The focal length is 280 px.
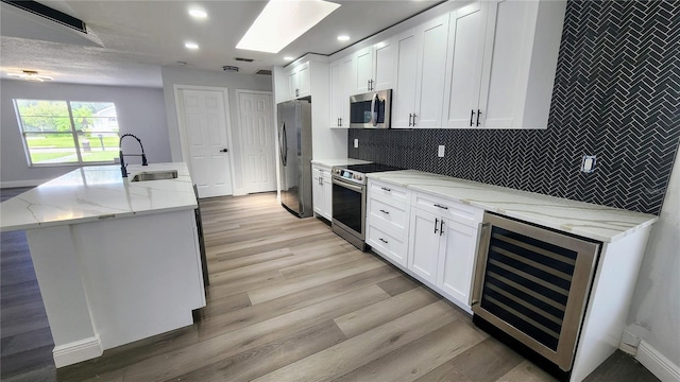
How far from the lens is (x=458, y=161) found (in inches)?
106

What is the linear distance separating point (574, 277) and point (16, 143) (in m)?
9.90

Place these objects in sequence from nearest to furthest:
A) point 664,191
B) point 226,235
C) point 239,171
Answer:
point 664,191, point 226,235, point 239,171

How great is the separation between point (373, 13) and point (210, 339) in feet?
9.53

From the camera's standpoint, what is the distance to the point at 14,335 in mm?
1873

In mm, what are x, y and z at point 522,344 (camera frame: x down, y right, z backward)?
(954, 1132, -1731)

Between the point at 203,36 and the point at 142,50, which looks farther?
the point at 142,50

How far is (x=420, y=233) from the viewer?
2.38 meters

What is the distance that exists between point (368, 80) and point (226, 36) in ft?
5.47

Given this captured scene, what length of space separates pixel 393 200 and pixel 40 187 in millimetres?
2896

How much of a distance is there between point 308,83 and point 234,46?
1045mm

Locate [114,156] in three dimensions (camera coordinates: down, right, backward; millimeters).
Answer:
(-926, -6058, -7477)

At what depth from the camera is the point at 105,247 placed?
165cm

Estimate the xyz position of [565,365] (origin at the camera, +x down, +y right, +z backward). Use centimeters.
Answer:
(93, 120, -149)

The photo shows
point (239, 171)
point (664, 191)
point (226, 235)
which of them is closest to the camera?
point (664, 191)

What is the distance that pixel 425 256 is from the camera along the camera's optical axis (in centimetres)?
234

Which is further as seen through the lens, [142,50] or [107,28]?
[142,50]

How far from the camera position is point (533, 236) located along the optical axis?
1544 millimetres

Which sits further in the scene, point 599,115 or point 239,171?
point 239,171

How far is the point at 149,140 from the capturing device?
7.63m

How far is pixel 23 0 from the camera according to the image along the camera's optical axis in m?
2.23

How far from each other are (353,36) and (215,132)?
3.47 meters

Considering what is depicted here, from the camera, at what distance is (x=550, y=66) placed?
6.19 feet
